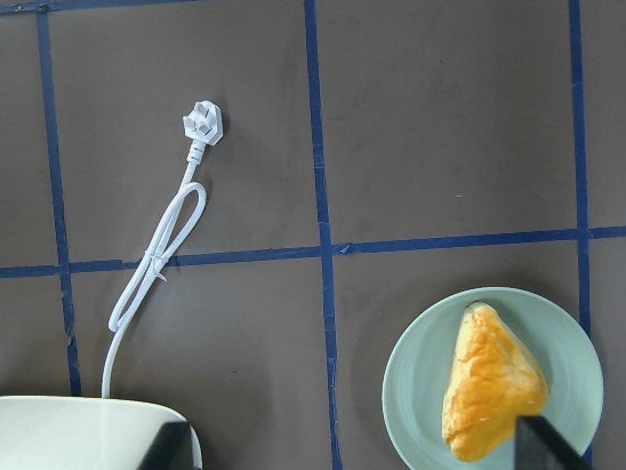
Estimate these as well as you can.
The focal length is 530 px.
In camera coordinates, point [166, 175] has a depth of 488 mm.
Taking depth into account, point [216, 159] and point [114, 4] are 165 mm apart.
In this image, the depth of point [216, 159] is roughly 486 mm.
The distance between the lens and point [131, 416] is 461 mm.
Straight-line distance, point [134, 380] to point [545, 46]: 485 mm.
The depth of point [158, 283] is 495 mm.
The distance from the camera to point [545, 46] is 476 mm.
